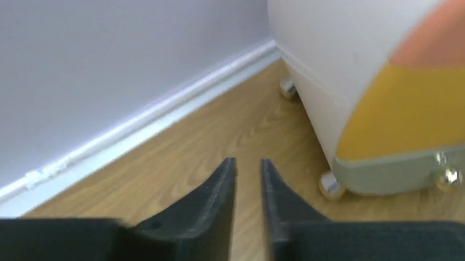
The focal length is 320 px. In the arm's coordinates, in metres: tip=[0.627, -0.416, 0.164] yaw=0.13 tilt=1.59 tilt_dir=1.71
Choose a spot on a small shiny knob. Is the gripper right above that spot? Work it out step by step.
Small shiny knob: pixel (443, 177)
Where the gripper would land: (230, 260)
Error right in the picture ≈ 0.162 m
Error up in the picture ≈ 0.049 m
Picture right, in the arm's axes = (cos(yaw), sin(yaw)) = (cos(0.13), sin(0.13)) = (0.992, 0.130)
Picture up, in the arm's axes = (-sin(yaw), cos(yaw)) = (-0.130, 0.992)
Move = error right × picture right + error up × picture up = 0.162 × (0.992, 0.130) + 0.049 × (-0.130, 0.992) = (0.154, 0.070) m
New position = tip + move = (0.627, -0.416) + (0.154, 0.070) = (0.781, -0.346) m
Length of the move = √(0.154² + 0.070²) = 0.169 m
Lined up (within 0.02 m)? 0.169 ≥ 0.02, so no
